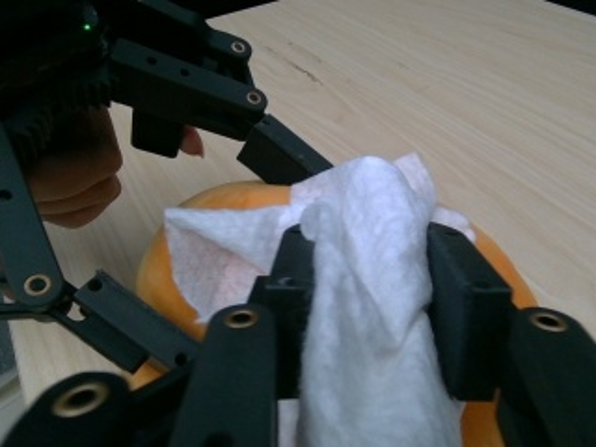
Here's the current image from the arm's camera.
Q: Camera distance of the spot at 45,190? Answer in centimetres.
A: Around 14.6 centimetres
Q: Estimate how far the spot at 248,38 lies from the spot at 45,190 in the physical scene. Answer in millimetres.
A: Around 346 millimetres
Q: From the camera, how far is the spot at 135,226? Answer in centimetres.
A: Around 25.3 centimetres
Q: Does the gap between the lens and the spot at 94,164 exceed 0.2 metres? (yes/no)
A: No
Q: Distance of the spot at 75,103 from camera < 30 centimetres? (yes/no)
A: Yes
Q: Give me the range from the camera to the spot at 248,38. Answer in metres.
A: Around 0.436 metres
